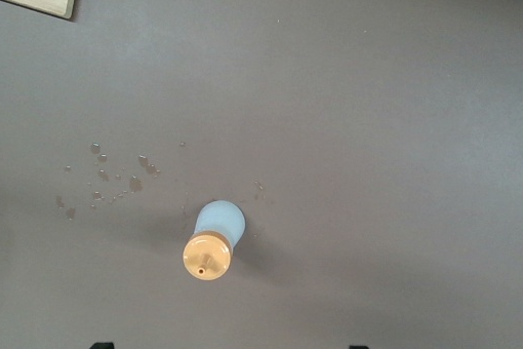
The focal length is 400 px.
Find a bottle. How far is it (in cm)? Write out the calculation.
Position in the image: (220, 220)
Endpoints: (193, 231), (233, 248)
Size in pixels = √((233 - 193)² + (248 - 231)²) = 43 px
Actual size ≈ 5.1 cm
Distance = focal length · actual size / size in pixels = 400 · 5.1 / 43 = 47.4 cm
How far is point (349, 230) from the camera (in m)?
0.59
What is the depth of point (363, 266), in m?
0.60
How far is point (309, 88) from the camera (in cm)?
55.6
